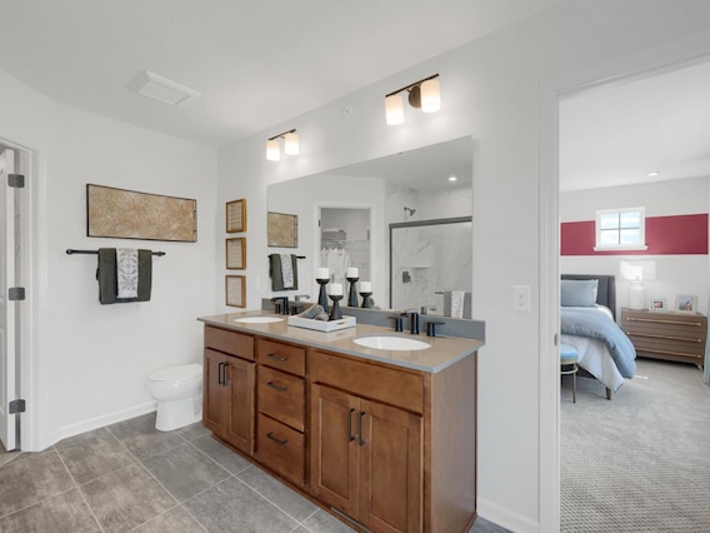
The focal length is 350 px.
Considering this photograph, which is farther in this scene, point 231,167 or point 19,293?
point 231,167

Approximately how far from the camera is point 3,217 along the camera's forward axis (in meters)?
2.46

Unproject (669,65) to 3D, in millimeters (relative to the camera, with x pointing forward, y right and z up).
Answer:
(1334, 1236, 788)

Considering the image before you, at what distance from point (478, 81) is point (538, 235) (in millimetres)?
863

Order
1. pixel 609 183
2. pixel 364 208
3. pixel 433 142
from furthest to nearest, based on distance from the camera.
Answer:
1. pixel 609 183
2. pixel 364 208
3. pixel 433 142

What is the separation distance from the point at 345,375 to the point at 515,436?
34.4 inches

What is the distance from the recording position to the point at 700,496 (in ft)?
6.22

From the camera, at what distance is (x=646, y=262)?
4.84 meters

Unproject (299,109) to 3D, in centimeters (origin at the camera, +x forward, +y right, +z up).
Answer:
(261, -41, 118)

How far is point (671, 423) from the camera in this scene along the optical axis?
2757mm

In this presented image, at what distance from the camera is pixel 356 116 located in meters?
2.32

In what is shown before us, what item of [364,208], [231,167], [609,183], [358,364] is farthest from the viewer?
[609,183]

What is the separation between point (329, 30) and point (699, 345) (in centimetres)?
548

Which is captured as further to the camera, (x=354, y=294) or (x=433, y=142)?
(x=354, y=294)

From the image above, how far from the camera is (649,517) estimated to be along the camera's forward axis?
173 cm

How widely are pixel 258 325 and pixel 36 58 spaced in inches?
77.5

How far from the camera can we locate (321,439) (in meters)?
1.76

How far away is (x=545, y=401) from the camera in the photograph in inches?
62.2

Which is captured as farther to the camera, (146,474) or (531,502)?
(146,474)

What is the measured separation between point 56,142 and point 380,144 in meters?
2.35

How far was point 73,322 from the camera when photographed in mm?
2660

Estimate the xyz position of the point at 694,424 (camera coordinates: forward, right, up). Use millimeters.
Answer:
(2728, 2732, -1271)

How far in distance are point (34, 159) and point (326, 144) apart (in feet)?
6.52
